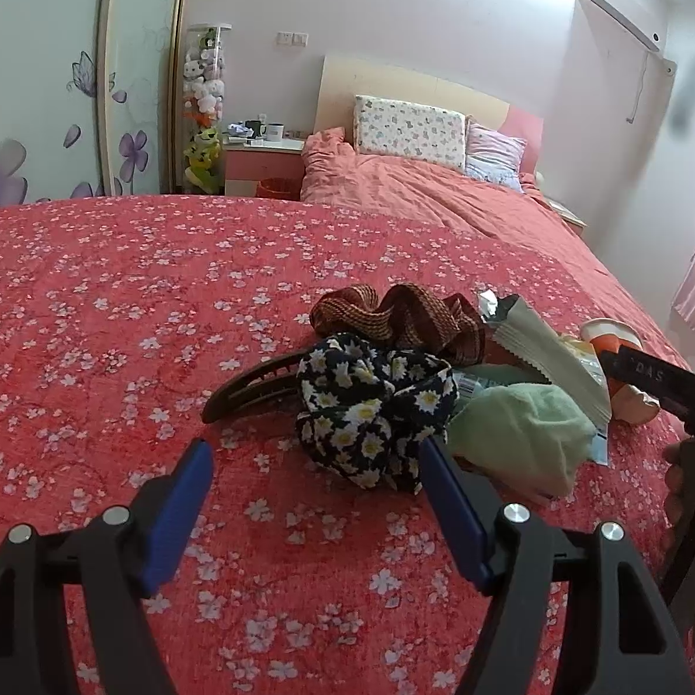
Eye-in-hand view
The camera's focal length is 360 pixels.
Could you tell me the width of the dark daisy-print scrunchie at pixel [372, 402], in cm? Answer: 5.7 cm
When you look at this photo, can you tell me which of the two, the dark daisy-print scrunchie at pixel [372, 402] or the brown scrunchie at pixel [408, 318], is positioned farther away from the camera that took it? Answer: The brown scrunchie
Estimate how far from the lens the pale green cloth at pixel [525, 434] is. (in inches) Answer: 5.3 in
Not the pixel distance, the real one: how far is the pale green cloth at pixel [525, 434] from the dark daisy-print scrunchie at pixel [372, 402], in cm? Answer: 7.2 cm
